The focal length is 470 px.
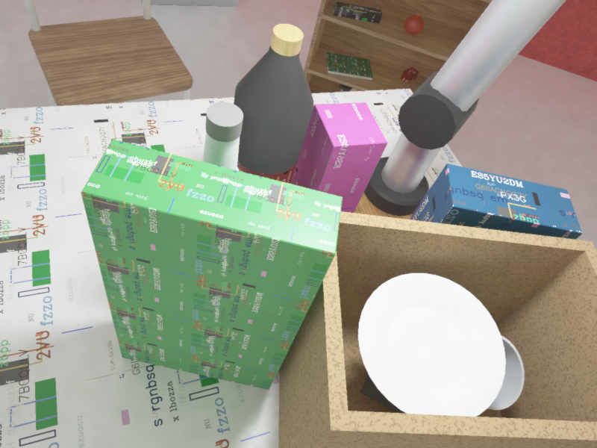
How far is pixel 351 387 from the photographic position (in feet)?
1.902

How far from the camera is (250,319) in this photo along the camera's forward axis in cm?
42.1

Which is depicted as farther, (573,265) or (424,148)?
(424,148)

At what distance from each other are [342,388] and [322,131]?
31.0 centimetres

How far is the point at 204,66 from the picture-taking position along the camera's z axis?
239.3 centimetres

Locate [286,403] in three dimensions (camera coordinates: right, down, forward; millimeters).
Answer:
(-13, 194, 509)

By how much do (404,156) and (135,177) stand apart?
46.5 centimetres

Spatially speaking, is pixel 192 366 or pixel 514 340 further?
pixel 514 340

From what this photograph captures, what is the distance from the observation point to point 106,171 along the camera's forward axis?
0.326 meters

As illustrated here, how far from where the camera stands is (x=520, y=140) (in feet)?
8.439

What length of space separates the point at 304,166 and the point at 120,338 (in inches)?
12.04

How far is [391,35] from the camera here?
6.226 ft

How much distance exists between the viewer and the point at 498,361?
1.510 feet

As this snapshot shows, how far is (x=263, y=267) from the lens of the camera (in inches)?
13.81

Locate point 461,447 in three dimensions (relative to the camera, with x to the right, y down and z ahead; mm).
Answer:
(133, 183, 385)

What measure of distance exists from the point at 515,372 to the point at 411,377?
15.3cm

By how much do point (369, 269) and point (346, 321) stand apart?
5.19 inches

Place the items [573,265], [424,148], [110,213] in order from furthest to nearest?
[424,148]
[573,265]
[110,213]

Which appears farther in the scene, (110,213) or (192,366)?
(192,366)

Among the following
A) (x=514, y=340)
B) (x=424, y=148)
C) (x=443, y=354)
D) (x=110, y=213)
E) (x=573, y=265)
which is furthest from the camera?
(x=424, y=148)

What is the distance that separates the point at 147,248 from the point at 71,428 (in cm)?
27.3

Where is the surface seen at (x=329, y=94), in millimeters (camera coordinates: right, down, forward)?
(61, -254, 923)

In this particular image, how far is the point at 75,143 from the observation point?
721 millimetres
